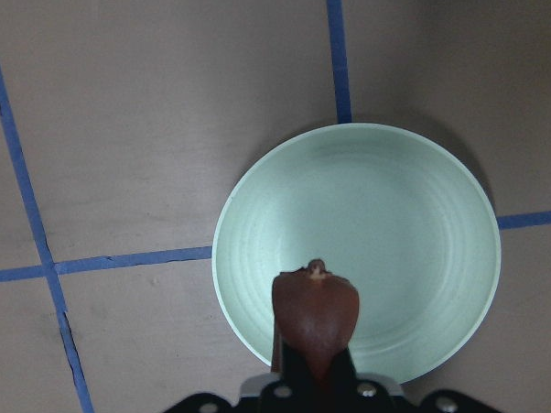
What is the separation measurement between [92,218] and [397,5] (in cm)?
26.1

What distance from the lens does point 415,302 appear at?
0.316 metres

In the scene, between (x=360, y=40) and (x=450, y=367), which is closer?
(x=360, y=40)

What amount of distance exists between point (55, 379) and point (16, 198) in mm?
159

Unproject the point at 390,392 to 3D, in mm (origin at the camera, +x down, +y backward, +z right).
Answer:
(52, -117, 32)

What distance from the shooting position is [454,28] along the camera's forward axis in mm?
270

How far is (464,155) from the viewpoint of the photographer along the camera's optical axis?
0.954 ft

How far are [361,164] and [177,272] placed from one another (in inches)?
6.33

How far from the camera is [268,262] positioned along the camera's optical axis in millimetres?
316

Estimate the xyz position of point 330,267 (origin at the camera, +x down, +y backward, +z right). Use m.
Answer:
(0.046, -0.315, 0.041)

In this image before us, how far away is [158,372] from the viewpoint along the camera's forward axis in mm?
353

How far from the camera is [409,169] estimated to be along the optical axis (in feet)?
0.950

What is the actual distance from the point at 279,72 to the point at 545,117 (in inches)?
7.14

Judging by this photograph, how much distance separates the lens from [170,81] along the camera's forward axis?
0.290 meters

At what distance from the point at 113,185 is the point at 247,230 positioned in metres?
0.104

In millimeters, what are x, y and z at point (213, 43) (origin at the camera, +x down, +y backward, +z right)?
(-109, -282, -41)

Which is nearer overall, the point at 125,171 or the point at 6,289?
the point at 125,171

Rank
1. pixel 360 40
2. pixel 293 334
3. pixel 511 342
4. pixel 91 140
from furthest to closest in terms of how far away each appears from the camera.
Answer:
pixel 511 342
pixel 91 140
pixel 360 40
pixel 293 334

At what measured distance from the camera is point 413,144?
272mm

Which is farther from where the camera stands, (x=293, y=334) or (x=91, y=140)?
(x=91, y=140)

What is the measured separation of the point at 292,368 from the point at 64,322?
0.283 meters

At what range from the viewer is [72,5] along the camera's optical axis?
281 millimetres

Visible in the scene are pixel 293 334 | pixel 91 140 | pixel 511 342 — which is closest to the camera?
pixel 293 334
